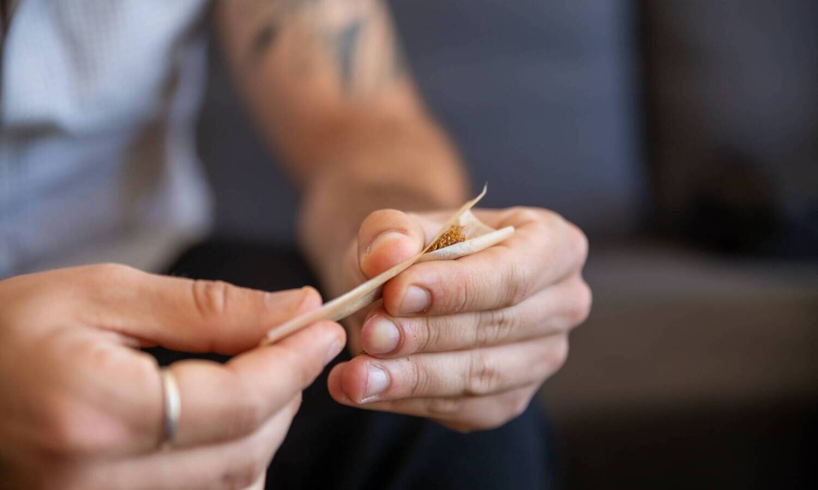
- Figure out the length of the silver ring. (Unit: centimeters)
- Approx. 2.0 cm
